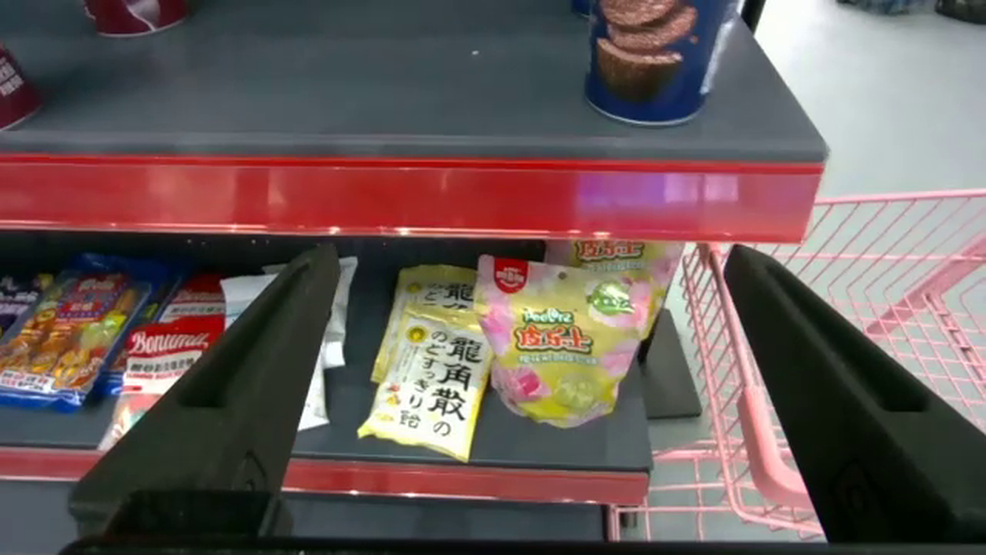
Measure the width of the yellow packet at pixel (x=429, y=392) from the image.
11.8 centimetres
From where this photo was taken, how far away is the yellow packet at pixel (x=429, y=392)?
59.1 centimetres
